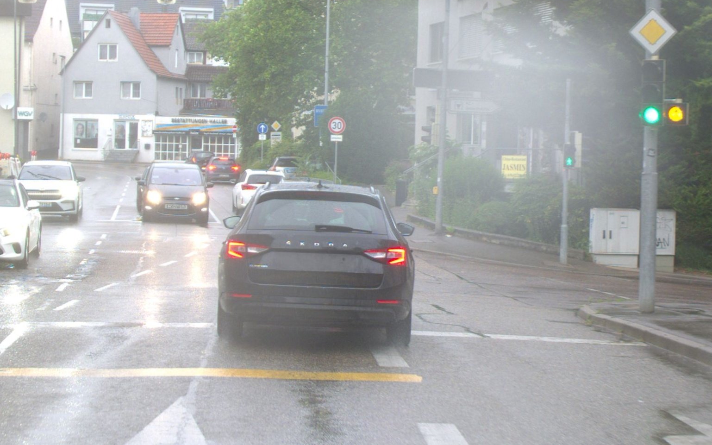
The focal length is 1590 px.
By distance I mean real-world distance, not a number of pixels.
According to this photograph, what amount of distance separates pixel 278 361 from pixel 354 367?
63cm

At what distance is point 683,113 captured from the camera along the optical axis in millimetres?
38097

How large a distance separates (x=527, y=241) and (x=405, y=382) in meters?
27.5

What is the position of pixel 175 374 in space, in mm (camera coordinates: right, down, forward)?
(-1384, 1163, 12172)

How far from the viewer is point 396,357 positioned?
13809 millimetres

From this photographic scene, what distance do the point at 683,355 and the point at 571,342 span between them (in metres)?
1.27

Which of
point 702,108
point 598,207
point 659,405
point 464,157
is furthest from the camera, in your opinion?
point 464,157

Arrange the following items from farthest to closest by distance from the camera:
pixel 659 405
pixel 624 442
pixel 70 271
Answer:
pixel 70 271
pixel 659 405
pixel 624 442

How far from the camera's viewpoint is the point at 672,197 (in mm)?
38514

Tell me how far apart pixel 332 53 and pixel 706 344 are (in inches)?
2138

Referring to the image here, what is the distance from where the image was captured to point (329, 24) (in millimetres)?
67758

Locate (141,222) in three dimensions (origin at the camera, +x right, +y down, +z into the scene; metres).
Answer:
(-5.58, 0.00, 41.22)

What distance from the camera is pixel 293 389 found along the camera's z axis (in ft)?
36.9

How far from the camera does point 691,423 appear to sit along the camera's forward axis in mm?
10646

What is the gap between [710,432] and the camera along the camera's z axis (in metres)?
10.3

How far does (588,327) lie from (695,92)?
20.5 metres

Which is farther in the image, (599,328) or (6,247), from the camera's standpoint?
(6,247)

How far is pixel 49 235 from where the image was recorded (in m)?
26.8

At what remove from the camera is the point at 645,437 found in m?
9.89

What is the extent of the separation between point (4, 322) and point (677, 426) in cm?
821

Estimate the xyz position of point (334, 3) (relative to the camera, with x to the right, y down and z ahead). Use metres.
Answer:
(-0.95, -9.57, 69.72)

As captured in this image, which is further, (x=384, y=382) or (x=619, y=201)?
(x=619, y=201)

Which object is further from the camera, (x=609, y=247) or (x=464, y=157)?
(x=464, y=157)
